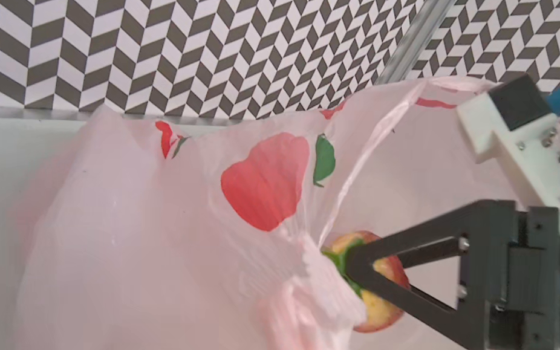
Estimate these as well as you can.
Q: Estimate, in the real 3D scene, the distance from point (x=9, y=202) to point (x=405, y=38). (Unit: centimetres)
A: About 62.8 cm
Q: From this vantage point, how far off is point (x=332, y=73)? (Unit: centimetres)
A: About 66.5 cm
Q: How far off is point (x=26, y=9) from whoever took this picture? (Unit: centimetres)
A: About 37.6 cm
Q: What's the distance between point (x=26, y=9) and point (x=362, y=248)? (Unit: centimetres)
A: About 35.4 cm
